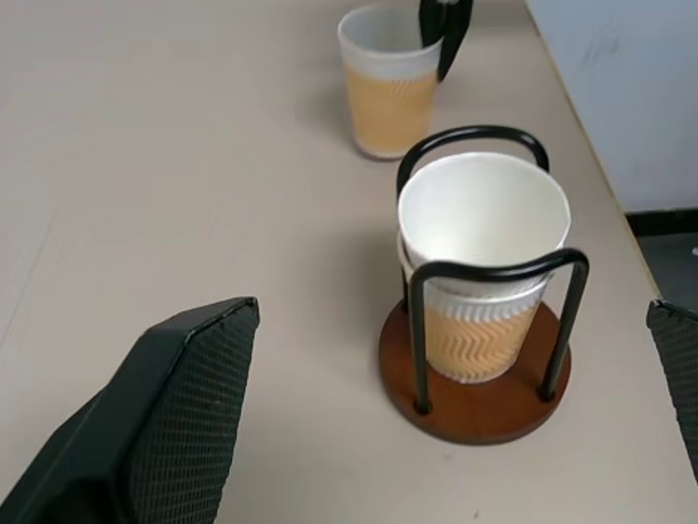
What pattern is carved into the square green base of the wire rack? The base is round and brown, with no carved pattern visible.
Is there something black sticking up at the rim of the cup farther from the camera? Yes, there is.
What is the direct line distance between the spot at [695, 471] and the holder at [478, 393] (meters)? A rough figure will do. approx 0.22 meters
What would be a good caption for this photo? Paper cups on a pale table, with some stacked in a wire rack between gripper fingers.
Distance, the spot at [527, 139] to the spot at [521, 103] (meters)? A rough figure will do. They're about 0.21 meters apart.
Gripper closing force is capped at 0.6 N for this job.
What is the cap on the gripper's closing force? 0.6 N
